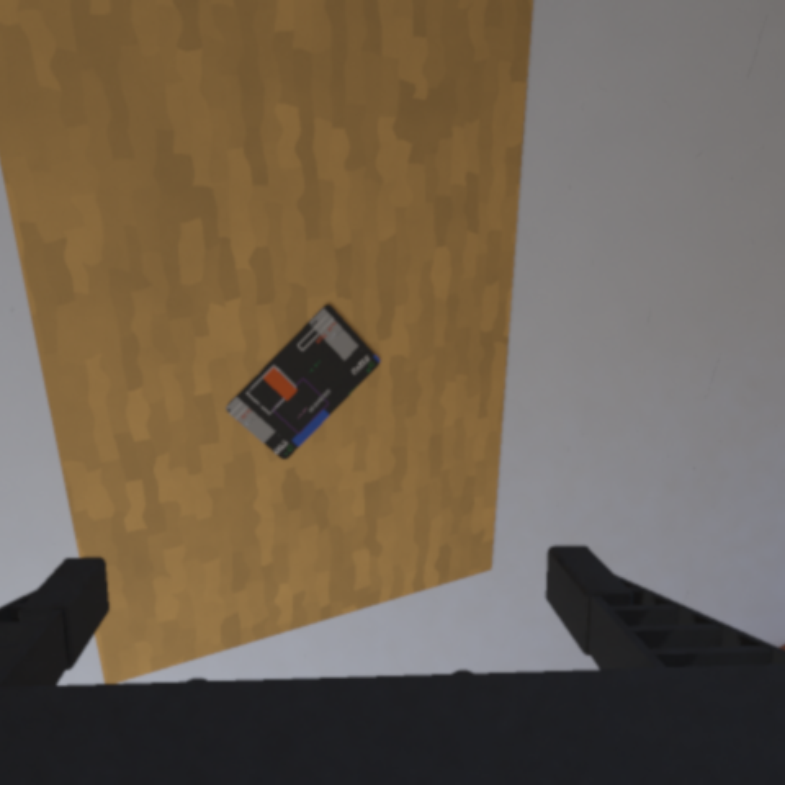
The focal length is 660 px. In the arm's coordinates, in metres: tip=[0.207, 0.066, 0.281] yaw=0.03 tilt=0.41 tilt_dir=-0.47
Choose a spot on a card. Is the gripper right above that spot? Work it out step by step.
Card: at (305, 383)
Spot straight below the gripper: (157, 312)
Offset right in the image ≈ 0.079 m
Offset up in the image ≈ -0.051 m
Image right, in the arm's axes = (cos(yaw), sin(yaw)) = (cos(0.03), sin(0.03)) = (1.000, 0.030)
Image up, in the arm's axes = (-sin(yaw), cos(yaw)) = (-0.030, 1.000)
Move = offset right × image right + offset up × image up = 0.079 × (1.000, 0.030) + (-0.051) × (-0.030, 1.000) = (0.081, -0.049) m
Goal = tip + move = (0.207, 0.066) + (0.081, -0.049) = (0.288, 0.017) m
Distance to move = √(0.081² + (-0.049)²) = 0.095 m
Lined up (within 0.02 m)? 0.095 ≥ 0.02, so no
